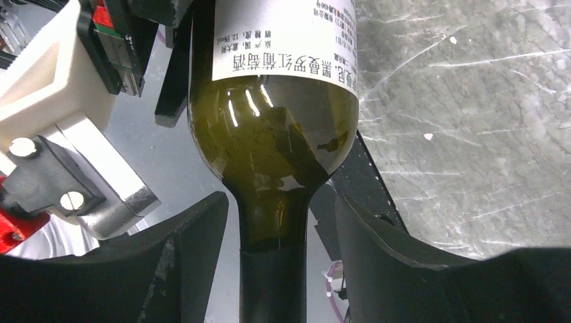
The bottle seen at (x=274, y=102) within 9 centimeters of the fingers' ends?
yes
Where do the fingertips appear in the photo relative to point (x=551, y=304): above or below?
above
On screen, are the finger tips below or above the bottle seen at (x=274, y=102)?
below
